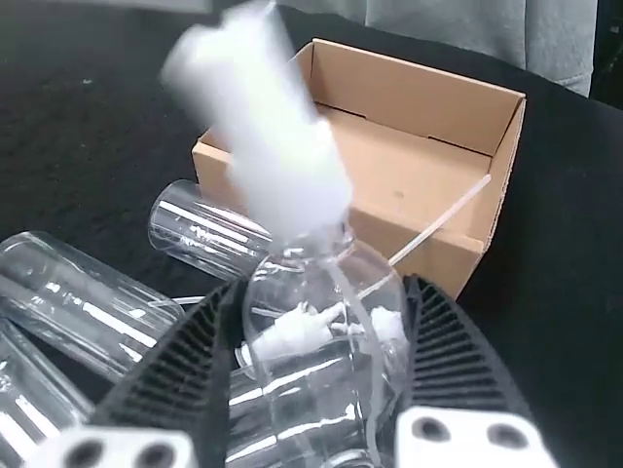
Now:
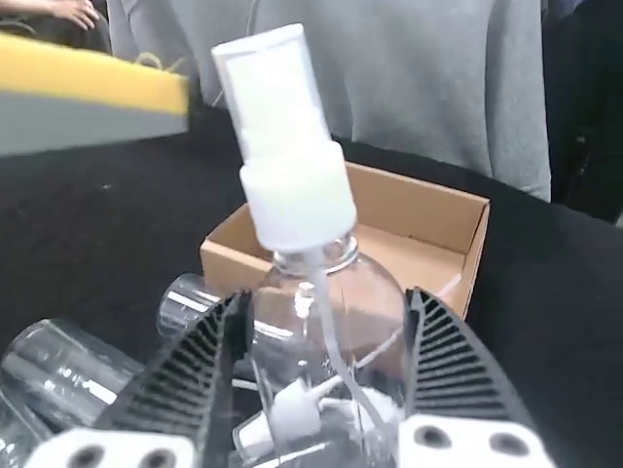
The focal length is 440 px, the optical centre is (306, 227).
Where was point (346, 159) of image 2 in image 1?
[358, 48]
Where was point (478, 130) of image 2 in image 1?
[515, 10]
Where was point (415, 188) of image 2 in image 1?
[440, 80]
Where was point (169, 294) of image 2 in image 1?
[161, 204]
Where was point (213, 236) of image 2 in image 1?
[206, 138]
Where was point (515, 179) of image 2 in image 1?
[551, 71]
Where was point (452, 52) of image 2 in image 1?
out of view
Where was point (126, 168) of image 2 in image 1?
[107, 59]
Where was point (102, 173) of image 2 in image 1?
[81, 65]
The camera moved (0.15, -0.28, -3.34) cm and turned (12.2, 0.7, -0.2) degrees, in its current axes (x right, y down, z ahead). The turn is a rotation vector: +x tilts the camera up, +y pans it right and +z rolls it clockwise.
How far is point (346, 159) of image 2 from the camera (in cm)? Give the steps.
Same point in image 1: (358, 48)
Lens distortion: small
Corrected for the turn = (358, 48) rotated by (-12.2, -0.7, 0.2) degrees = (350, 150)
Shift in y = 150 - 159 = -9 px, too small to triangulate
Depth by eye ≈ 48.0 cm
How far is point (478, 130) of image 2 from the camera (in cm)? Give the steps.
Same point in image 1: (515, 10)
Lens distortion: small
Corrected for the turn = (515, 10) rotated by (-12.2, -0.7, 0.2) degrees = (494, 118)
Shift in x = 494 - 478 = 16 px
Pixels from centre = 494 - 306 = 188 px
Depth = (focal length × move right - pixels from centre × move ahead) / shift = (440 × 0.15 - 188 × (-3.34)) / 16 = (66 - (-627.92)) / 16 = 693.92 / 16 = 43.4 cm
